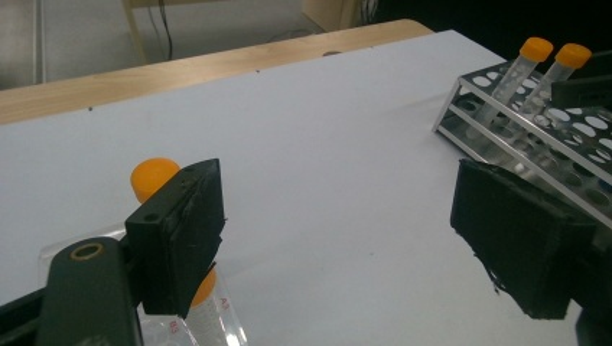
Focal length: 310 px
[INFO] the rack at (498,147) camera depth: 319 mm
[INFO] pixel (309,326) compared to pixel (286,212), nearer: Pixel (309,326)
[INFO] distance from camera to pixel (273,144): 325 mm
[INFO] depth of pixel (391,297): 230 mm
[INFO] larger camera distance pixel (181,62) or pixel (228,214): Pixel (181,62)
